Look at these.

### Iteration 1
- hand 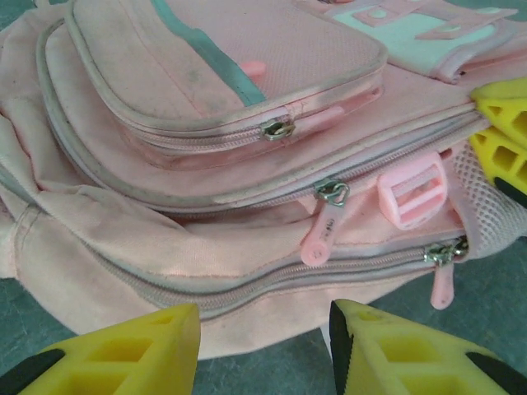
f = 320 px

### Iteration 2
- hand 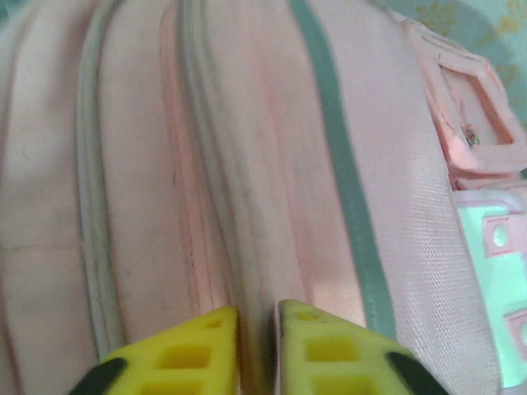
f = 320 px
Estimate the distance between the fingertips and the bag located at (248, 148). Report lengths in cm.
Measured from the fingertips, the bag located at (248, 148) is 5.4 centimetres away.
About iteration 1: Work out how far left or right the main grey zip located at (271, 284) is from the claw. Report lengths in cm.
In the left-right direction, the main grey zip located at (271, 284) is displaced from the claw by 0.4 centimetres to the right.
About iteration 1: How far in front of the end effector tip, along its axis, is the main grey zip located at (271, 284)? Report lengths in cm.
For the fingertips to be even with the main grey zip located at (271, 284), the arm must advance 5.4 centimetres.
